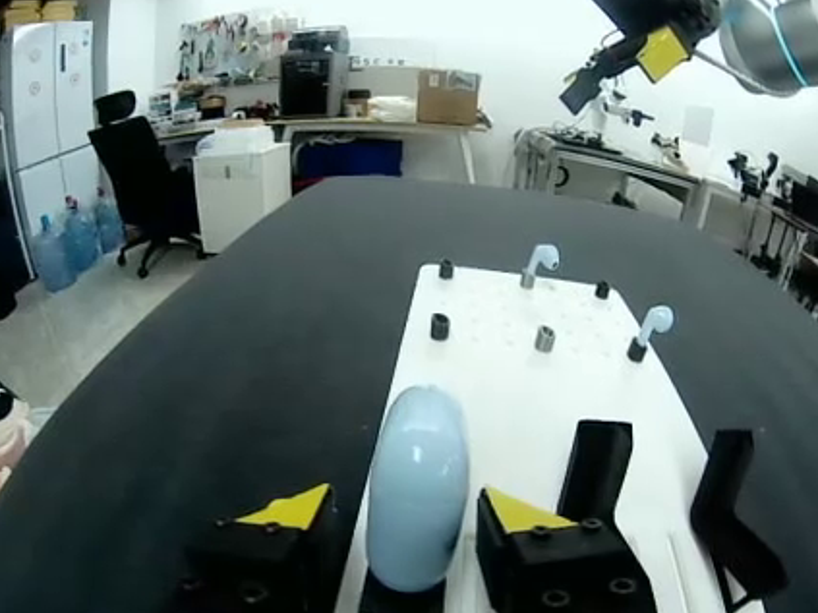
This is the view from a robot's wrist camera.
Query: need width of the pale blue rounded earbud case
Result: It measures about 2.3 cm.
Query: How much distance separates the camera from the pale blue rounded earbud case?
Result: The depth is 8.4 cm.
